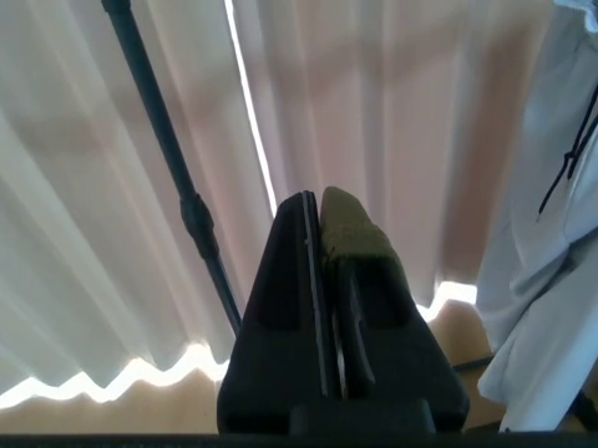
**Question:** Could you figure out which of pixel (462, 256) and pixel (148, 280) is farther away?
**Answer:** Pixel (462, 256)

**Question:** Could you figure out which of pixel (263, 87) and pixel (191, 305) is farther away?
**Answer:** Pixel (191, 305)

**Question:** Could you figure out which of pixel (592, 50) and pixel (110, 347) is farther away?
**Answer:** Pixel (110, 347)

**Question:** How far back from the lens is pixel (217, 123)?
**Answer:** 29 inches

